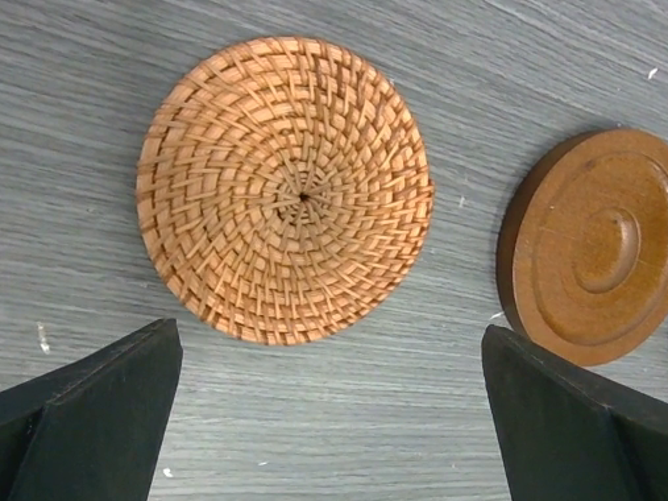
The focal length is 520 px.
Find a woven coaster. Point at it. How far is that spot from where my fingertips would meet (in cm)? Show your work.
Where the fingertips would meet: at (329, 332), depth ≈ 14.9 cm
Woven coaster: at (286, 189), depth ≈ 17.9 cm
Forward = object depth - fingertip depth = 17.9 - 14.9 = 3.0 cm
Right of the fingertips ≈ -1.5 cm
Down from the fingertips ≈ -4.6 cm
Total distance = √(forward² + right² + down²) = √(3.0² + (-1.5)² + (-4.6)²) = 5.7 cm
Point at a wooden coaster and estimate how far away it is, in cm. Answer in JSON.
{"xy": [596, 239], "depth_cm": 23.3}
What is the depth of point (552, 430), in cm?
10.1
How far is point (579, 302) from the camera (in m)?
0.233
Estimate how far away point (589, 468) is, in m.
0.087
